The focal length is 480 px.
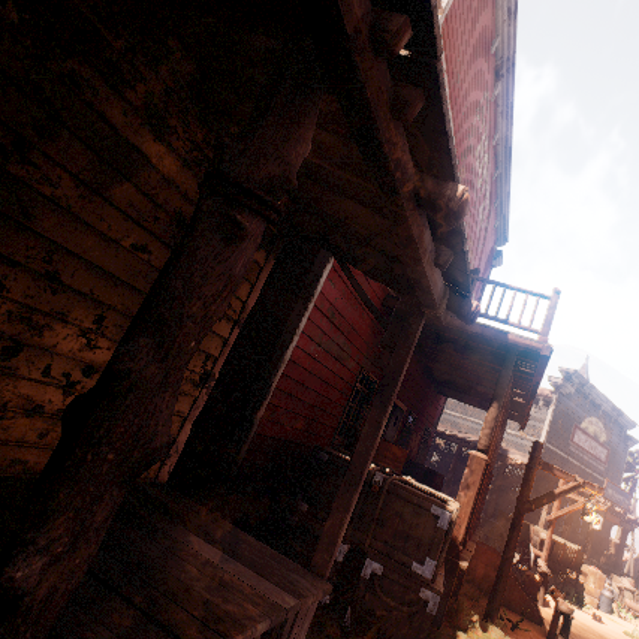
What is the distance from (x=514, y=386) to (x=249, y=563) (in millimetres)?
9704

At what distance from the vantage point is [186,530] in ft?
13.1

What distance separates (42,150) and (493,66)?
40.6 ft

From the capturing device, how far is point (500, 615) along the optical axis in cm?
956

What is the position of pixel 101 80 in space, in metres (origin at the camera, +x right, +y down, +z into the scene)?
(-1.41, -1.57, 3.07)

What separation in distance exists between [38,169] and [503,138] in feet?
49.6

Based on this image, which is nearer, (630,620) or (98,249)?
(98,249)

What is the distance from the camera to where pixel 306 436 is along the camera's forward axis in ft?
27.4

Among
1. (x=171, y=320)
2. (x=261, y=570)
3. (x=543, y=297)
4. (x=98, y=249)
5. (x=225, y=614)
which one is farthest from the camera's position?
(x=543, y=297)

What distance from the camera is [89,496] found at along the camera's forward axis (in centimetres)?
167

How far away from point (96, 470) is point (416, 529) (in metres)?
5.52

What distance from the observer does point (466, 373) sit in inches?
530

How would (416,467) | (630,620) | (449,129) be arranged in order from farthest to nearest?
1. (630,620)
2. (416,467)
3. (449,129)

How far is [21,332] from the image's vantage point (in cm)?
326

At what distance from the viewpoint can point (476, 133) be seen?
1239cm

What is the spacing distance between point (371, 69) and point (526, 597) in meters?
12.5

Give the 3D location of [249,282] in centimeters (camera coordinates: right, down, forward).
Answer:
(-74, -43, 524)

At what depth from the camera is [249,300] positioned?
209 inches

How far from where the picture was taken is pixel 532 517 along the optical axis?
22428mm

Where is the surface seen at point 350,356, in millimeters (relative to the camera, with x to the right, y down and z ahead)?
(621, 656, 9051)

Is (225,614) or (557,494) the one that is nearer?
(225,614)

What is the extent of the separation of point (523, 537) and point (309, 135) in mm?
18673

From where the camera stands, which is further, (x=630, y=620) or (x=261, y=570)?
(x=630, y=620)
